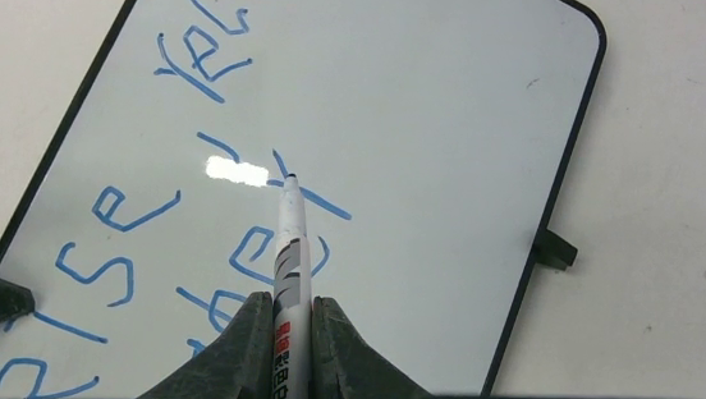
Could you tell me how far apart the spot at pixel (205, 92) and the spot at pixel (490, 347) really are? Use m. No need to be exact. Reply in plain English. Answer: distance from the spot at pixel (205, 92) to the spot at pixel (490, 347) is roughly 0.23 m
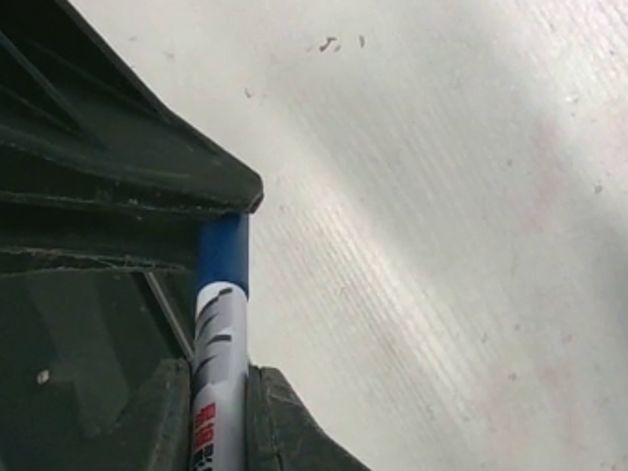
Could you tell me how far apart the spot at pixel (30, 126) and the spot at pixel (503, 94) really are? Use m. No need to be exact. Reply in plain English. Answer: distance from the spot at pixel (30, 126) to the spot at pixel (503, 94) is roughly 0.24 m
